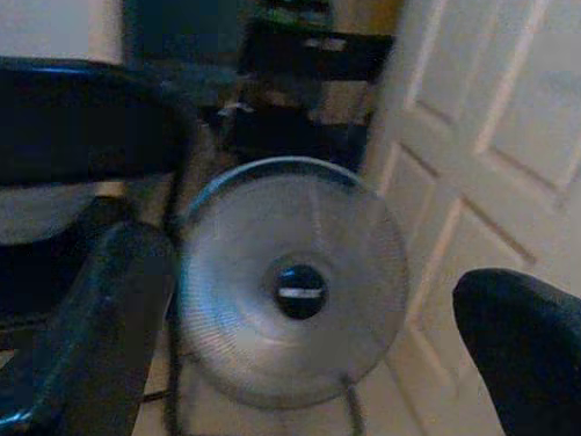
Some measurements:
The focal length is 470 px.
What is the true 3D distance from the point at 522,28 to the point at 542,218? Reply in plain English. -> It's about 31.8 centimeters.
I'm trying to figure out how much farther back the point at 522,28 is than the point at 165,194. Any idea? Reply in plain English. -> Approximately 14.5 centimeters.
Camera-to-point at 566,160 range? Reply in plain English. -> The point at 566,160 sits about 69.8 centimeters away.
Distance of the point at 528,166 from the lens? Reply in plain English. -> 76.5 centimeters or so.
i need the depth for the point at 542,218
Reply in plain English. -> Roughly 73.1 centimeters from the viewpoint.
